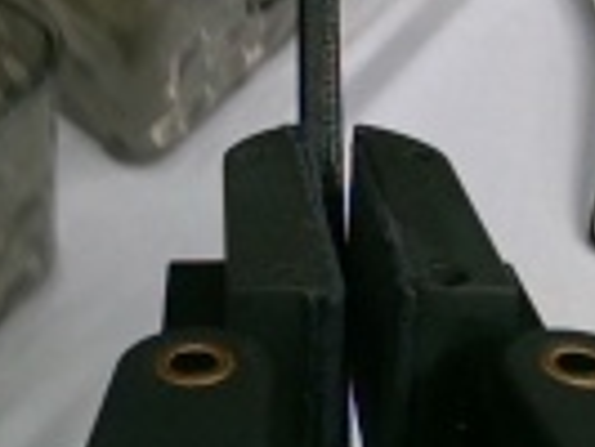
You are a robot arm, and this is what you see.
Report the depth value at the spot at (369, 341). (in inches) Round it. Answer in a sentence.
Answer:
From the viewpoint of this photo, the spot at (369, 341) is 3 in away.
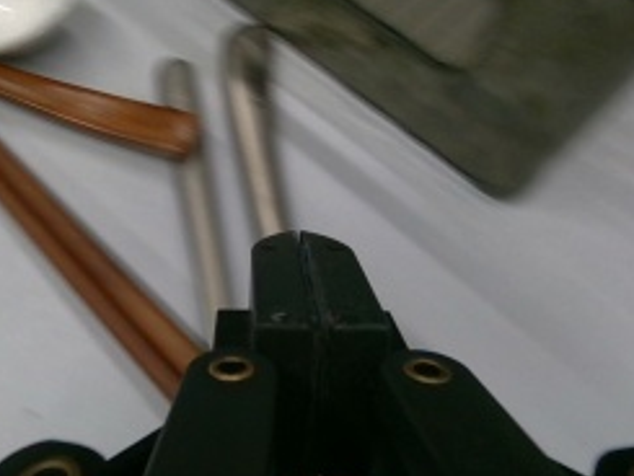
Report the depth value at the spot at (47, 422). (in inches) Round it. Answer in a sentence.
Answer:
From the viewpoint of this photo, the spot at (47, 422) is 5 in away.
